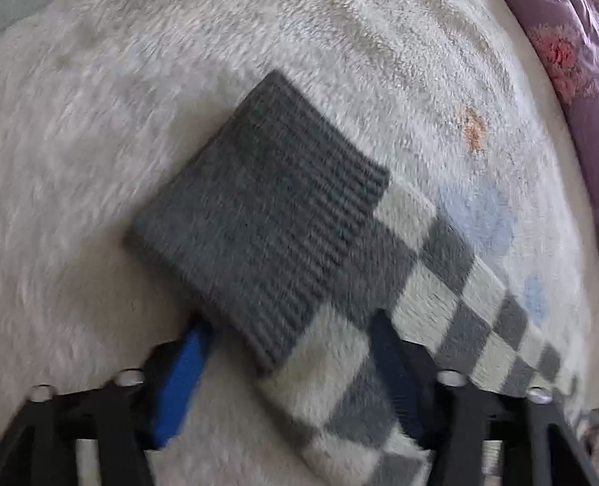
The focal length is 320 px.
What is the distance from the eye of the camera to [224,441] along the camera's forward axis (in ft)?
0.406

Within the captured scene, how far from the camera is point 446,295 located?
163 mm

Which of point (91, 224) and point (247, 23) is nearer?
point (91, 224)

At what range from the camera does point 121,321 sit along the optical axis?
4.19 inches

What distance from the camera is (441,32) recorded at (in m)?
0.195

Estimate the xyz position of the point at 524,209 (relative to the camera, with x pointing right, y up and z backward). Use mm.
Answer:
(198, 28, -229)

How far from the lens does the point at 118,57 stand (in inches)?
4.06

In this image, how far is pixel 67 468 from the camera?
46 millimetres

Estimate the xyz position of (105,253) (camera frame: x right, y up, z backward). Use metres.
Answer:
(-0.073, -0.005, -0.105)

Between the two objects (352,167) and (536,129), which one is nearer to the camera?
(352,167)

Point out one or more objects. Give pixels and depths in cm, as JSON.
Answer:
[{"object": "cardigan", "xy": [395, 306], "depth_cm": 14.9}]

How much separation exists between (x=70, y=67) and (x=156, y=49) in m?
0.040

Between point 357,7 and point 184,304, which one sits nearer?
point 184,304

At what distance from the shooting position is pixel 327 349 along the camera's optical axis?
0.438 ft

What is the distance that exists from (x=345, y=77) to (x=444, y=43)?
119mm

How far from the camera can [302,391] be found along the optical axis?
0.130 metres

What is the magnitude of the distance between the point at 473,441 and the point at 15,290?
0.507 feet

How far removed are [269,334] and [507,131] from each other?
0.848ft
